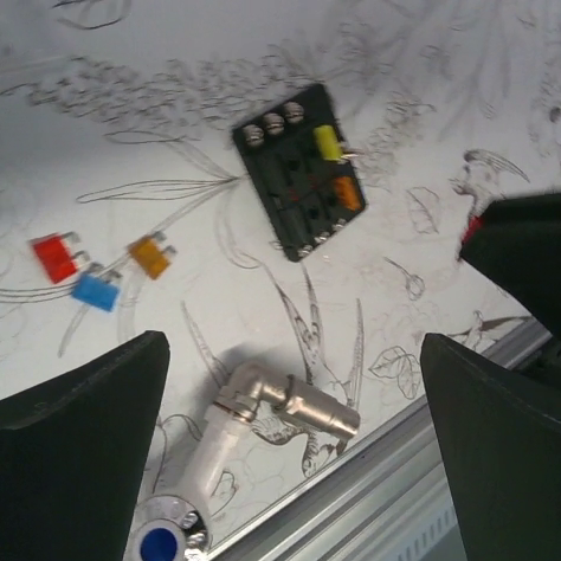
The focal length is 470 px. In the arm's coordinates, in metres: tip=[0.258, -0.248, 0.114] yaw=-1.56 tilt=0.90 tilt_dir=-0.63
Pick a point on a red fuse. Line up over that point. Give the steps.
Red fuse: at (52, 251)
Spot straight below the gripper: (156, 286)
Gap right in the image ≈ -0.047 m
Gap up in the image ≈ 0.022 m
Image right, in the arm's axes = (cos(yaw), sin(yaw)) = (cos(-1.56), sin(-1.56)) = (0.011, -1.000)
Image up, in the arm's axes = (-sin(yaw), cos(yaw)) = (1.000, 0.011)
Move = gap right × image right + gap up × image up = -0.047 × (0.011, -1.000) + 0.022 × (1.000, 0.011) = (0.021, 0.047) m
New position = tip + move = (0.258, -0.248) + (0.021, 0.047) = (0.279, -0.201) m
Distance to move = √(0.021² + 0.047²) = 0.051 m
Lined up before the move (within 0.02 m)? 0.051 ≥ 0.02, so no
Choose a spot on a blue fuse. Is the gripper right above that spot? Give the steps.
Blue fuse: at (94, 289)
Spot straight below the gripper: (156, 286)
Gap right in the image ≈ -0.031 m
Gap up in the image ≈ 0.002 m
Image right, in the arm's axes = (cos(yaw), sin(yaw)) = (cos(-1.56), sin(-1.56)) = (0.011, -1.000)
Image up, in the arm's axes = (-sin(yaw), cos(yaw)) = (1.000, 0.011)
Move = gap right × image right + gap up × image up = -0.031 × (0.011, -1.000) + 0.002 × (1.000, 0.011) = (0.002, 0.031) m
New position = tip + move = (0.258, -0.248) + (0.002, 0.031) = (0.260, -0.217) m
Distance to move = √(0.002² + 0.031²) = 0.031 m
Lined up (within 0.02 m)? 0.031 ≥ 0.02, so no
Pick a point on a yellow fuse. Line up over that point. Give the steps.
Yellow fuse: at (328, 144)
Spot straight below the gripper: (156, 286)
Gap right in the image ≈ 0.091 m
Gap up in the image ≈ 0.072 m
Image right, in the arm's axes = (cos(yaw), sin(yaw)) = (cos(-1.56), sin(-1.56)) = (0.011, -1.000)
Image up, in the arm's axes = (-sin(yaw), cos(yaw)) = (1.000, 0.011)
Move = gap right × image right + gap up × image up = 0.091 × (0.011, -1.000) + 0.072 × (1.000, 0.011) = (0.073, -0.090) m
New position = tip + move = (0.258, -0.248) + (0.073, -0.090) = (0.331, -0.338) m
Distance to move = √(0.073² + (-0.090)²) = 0.116 m
Lined up before the move (within 0.02 m)? 0.116 ≥ 0.02, so no
